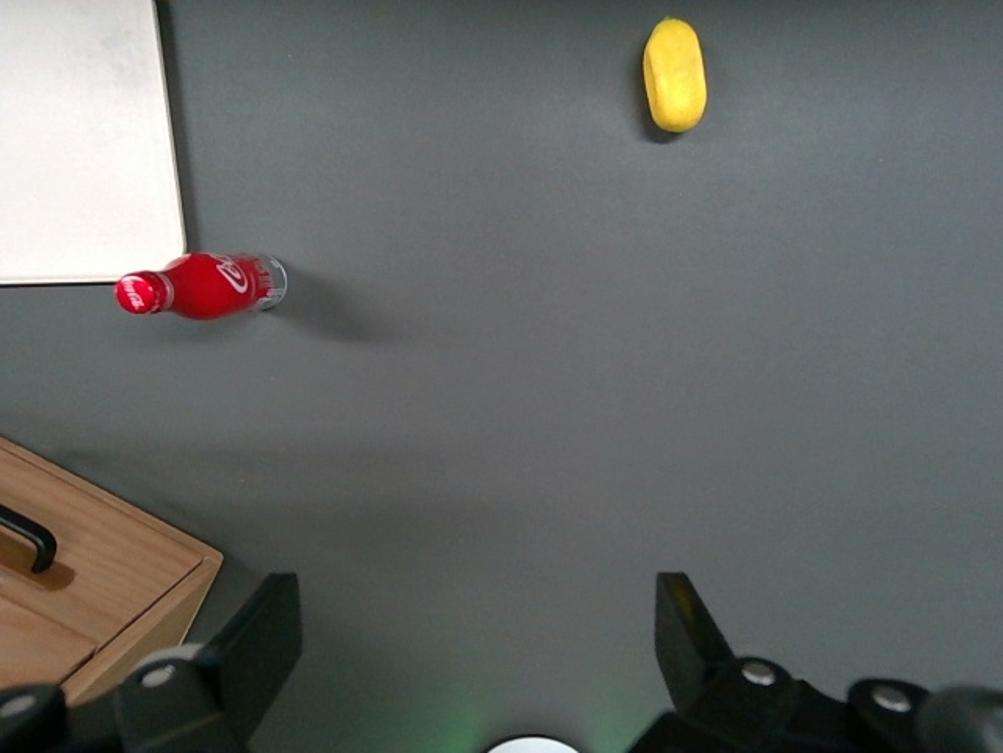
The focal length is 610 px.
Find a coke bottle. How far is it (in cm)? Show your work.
Pixel: (201, 286)
Opposite edges: (200, 253), (200, 319)
Span in the image = 319 - 253 = 66 px
Physical span ≈ 5.2 cm
Distance from the camera = focal length × physical span / span in the image = 610 × 5.2 / 66 = 48.1 cm
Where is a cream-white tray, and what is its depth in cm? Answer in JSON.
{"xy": [79, 141], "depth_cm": 54.3}
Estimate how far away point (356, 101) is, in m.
0.53
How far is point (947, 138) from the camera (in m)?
0.53
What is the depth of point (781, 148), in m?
0.54
